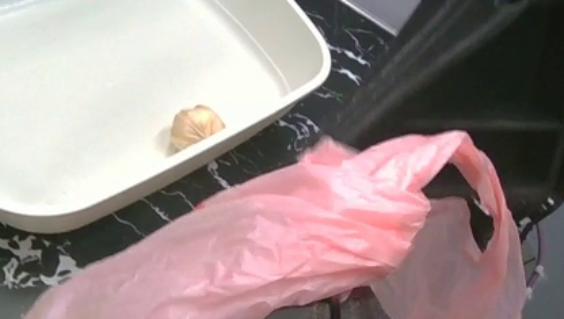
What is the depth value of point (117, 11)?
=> Approximately 0.633 m.
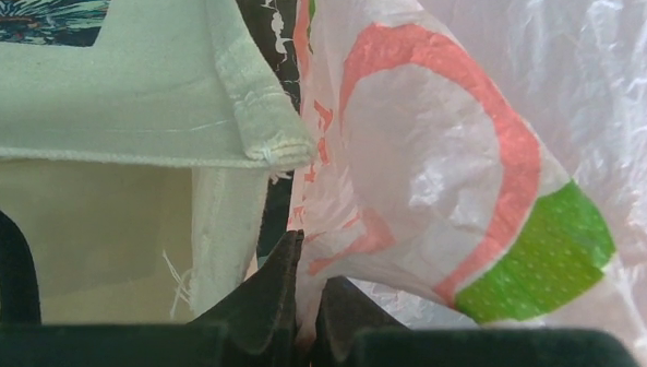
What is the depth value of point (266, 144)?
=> Approximately 0.088 m.
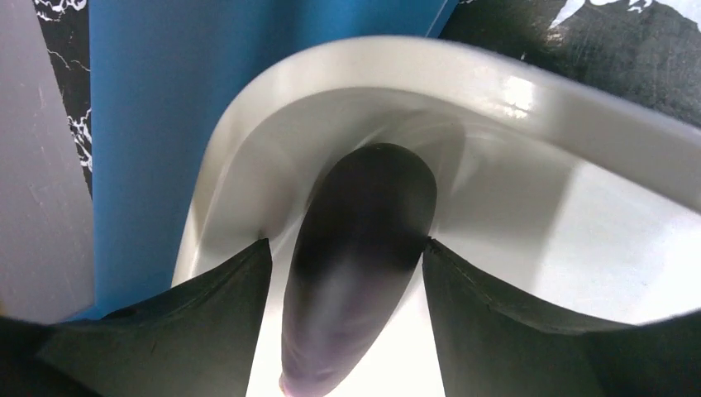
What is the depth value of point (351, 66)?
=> Approximately 0.072 m.
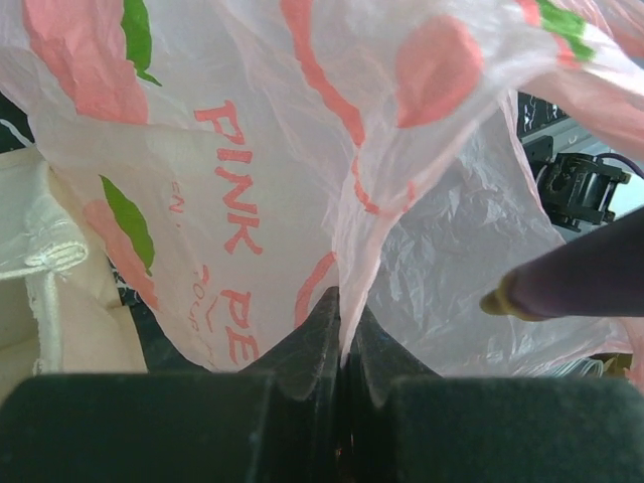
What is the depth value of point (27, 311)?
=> Approximately 0.336 m.
